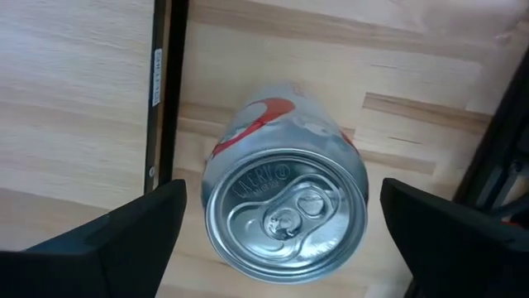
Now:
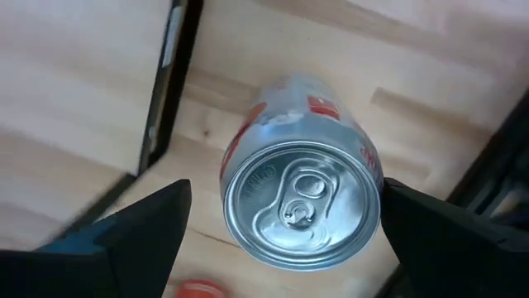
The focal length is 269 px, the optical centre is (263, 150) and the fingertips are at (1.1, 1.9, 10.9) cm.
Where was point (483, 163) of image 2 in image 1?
[486, 150]
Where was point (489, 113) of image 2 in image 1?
[484, 99]
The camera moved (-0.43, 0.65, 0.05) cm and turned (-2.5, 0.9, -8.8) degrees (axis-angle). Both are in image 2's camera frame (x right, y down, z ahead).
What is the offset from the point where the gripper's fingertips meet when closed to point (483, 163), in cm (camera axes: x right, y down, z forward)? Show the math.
In image 1: (486, 150)
Lens distortion: small
With the camera's turn undone = (486, 150) rotated by (2.5, -0.9, 8.8) degrees = (477, 172)
Shift in y = 172 - 163 = 9 px, too small to triangulate
Estimated depth ≈ 20.2 cm
Right of the camera ≈ 16.8 cm
Down from the camera ≈ 1.0 cm
Offset = (right, down, depth) - fingertips = (16.8, 1.0, 20.2) - (1.1, 1.9, 10.9) = (15.7, -0.9, 9.3) cm
Between the fingers? no
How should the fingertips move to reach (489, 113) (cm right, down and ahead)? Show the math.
In image 1: (484, 99)
Lens distortion: small
With the camera's turn undone = (484, 99) rotated by (2.5, -0.9, 8.8) degrees = (484, 122)
Shift in y = 122 - 113 = 9 px, too small to triangulate
Estimated depth ≈ 19.6 cm
Right of the camera ≈ 16.7 cm
Down from the camera ≈ -2.7 cm
Offset = (right, down, depth) - fingertips = (16.7, -2.7, 19.6) - (1.1, 1.9, 10.9) = (15.6, -4.6, 8.7) cm
Between the fingers? no
